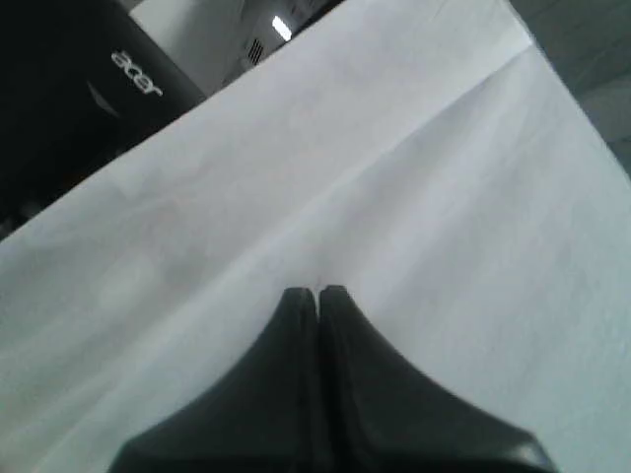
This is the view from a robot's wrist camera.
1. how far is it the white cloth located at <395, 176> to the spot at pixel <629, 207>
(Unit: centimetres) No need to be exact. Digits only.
48
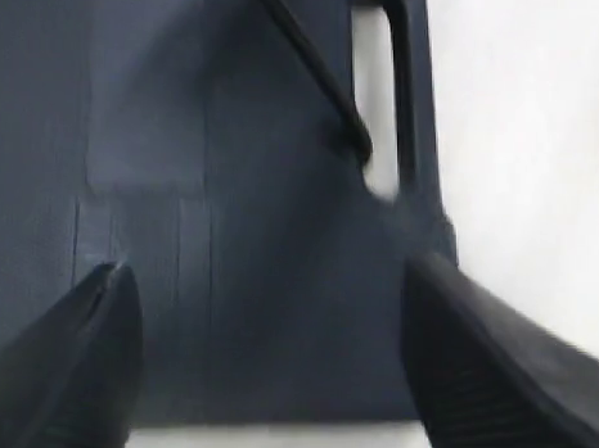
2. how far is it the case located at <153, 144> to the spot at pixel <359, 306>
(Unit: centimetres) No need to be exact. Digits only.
10
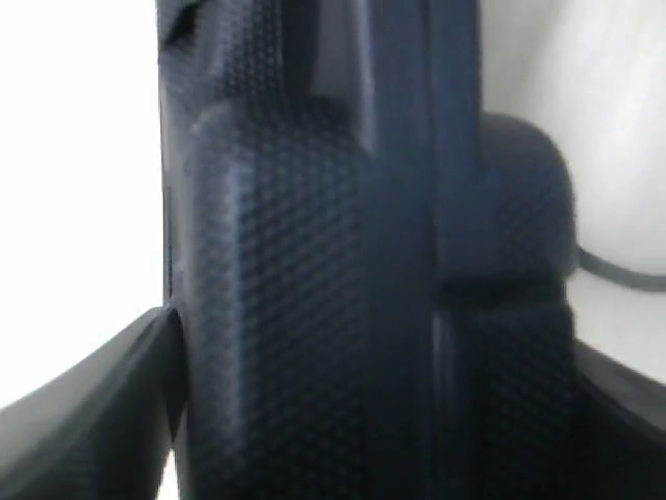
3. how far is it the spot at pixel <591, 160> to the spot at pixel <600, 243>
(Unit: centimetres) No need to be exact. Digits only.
3
